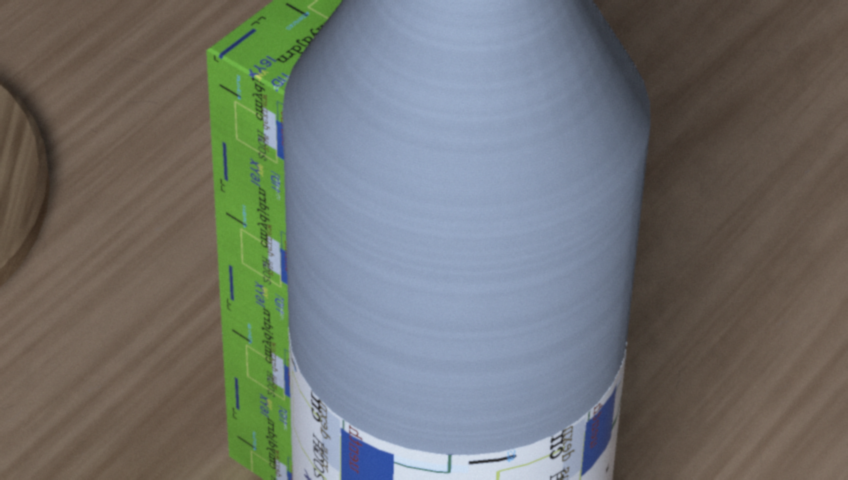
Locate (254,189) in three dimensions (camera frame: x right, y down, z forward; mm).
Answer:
(-48, -14, 748)

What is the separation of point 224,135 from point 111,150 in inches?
8.44

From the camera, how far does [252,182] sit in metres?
0.746

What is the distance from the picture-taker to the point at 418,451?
652 millimetres

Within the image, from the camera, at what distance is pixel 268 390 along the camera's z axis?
2.650 ft

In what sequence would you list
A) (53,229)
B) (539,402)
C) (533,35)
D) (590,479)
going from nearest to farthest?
(533,35) → (539,402) → (590,479) → (53,229)

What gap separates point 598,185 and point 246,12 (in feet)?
1.378

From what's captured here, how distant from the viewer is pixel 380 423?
65.0cm

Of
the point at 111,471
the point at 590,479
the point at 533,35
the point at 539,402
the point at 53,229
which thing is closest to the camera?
the point at 533,35

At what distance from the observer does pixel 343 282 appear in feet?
2.043

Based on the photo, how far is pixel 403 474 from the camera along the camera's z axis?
0.660 metres

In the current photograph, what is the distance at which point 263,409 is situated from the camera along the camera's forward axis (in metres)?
0.817

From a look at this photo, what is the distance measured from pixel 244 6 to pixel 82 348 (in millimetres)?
183

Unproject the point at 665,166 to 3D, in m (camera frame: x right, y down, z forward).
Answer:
(0.087, -0.027, 0.948)

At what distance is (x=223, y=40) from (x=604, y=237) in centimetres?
15.6

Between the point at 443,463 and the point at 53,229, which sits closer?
the point at 443,463

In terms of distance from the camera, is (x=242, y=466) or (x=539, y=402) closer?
(x=539, y=402)

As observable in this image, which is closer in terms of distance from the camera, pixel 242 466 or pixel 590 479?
pixel 590 479

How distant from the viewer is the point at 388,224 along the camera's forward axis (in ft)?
1.965

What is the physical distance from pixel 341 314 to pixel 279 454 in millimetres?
203

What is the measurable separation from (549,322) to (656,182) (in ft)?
1.066

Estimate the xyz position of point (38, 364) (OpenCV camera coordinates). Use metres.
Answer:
(-0.129, 0.042, 0.876)

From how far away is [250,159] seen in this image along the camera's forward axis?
2.428 feet
